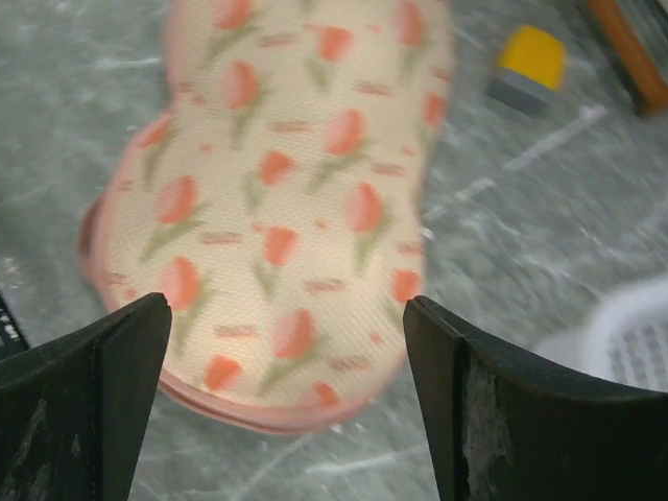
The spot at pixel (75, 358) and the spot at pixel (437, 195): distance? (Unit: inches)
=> Approximately 10.7 in.
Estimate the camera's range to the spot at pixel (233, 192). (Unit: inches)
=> It's 9.9 in away.
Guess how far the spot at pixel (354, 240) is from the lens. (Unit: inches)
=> About 10.3 in.
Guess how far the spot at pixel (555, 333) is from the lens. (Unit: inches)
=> 12.9 in from the camera.
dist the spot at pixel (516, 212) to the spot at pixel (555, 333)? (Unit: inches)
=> Just about 3.5 in.
